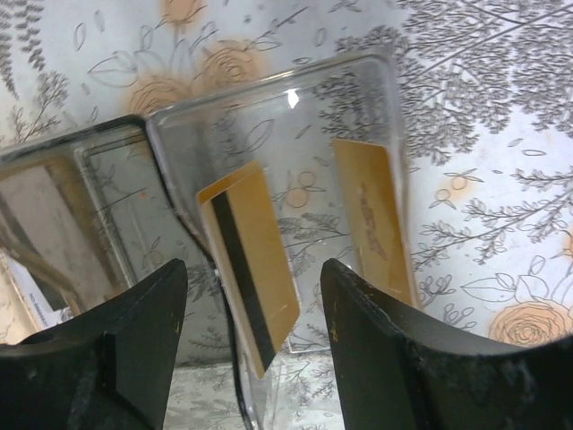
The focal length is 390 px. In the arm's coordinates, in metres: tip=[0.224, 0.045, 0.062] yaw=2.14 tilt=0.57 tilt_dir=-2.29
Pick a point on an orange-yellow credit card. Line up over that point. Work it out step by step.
Orange-yellow credit card: at (234, 201)
Where the gripper would land: (268, 230)
Error right in the picture ≈ -0.012 m
Error up in the picture ≈ 0.020 m
Picture right, in the arm's axes = (cos(yaw), sin(yaw)) = (cos(2.14), sin(2.14)) = (-0.539, 0.842)
Picture up, in the arm's axes = (-sin(yaw), cos(yaw)) = (-0.842, -0.539)
Move = error right * picture right + error up * picture up = -0.012 * (-0.539, 0.842) + 0.020 * (-0.842, -0.539) = (-0.010, -0.021) m
Goal = tip + move = (0.224, 0.045) + (-0.010, -0.021) = (0.214, 0.024) m
Distance to move = sqrt((-0.010)^2 + (-0.021)^2) = 0.023 m
Lined up before moving (within 0.02 m)? 0.023 >= 0.02, so no
